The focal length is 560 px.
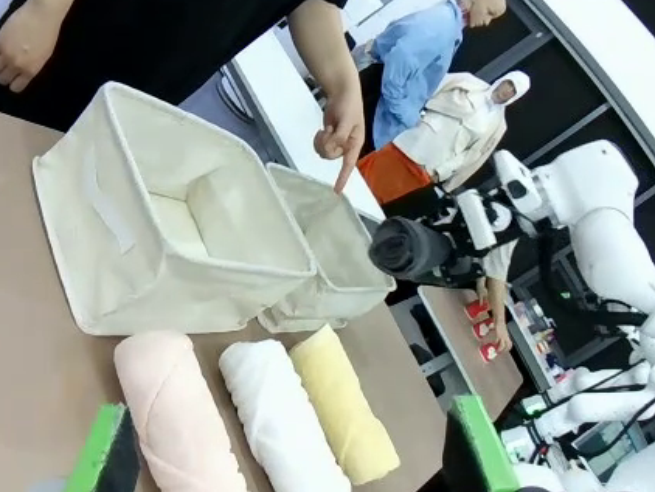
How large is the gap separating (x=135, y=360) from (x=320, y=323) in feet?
1.444

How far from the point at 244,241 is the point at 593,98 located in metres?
3.943

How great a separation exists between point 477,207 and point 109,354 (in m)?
0.475

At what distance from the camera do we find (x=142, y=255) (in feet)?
1.540

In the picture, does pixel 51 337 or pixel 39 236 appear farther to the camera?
pixel 39 236

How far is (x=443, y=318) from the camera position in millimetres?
2144

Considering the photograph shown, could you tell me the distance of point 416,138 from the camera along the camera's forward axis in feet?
9.843

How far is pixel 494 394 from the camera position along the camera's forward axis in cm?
215.4

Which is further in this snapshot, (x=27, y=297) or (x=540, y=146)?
(x=540, y=146)

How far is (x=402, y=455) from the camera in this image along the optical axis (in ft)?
2.982

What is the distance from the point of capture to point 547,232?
74.7cm

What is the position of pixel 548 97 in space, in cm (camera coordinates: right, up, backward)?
(170.8, 114.0, -401.2)

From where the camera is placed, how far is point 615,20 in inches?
143.10

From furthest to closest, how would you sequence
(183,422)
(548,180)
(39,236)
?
1. (548,180)
2. (39,236)
3. (183,422)

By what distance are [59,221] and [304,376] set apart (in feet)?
1.245

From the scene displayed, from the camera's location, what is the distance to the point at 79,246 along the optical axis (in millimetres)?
502

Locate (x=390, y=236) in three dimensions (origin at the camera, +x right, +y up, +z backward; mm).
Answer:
(85, 13, -760)

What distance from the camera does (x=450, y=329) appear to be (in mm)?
2130

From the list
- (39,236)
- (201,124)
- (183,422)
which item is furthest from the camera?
(201,124)

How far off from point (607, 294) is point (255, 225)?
480mm

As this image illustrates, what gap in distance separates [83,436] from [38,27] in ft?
1.473

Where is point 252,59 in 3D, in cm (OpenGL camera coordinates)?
(-21.5, 54.8, -158.6)

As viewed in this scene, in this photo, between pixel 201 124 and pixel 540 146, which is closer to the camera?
pixel 201 124
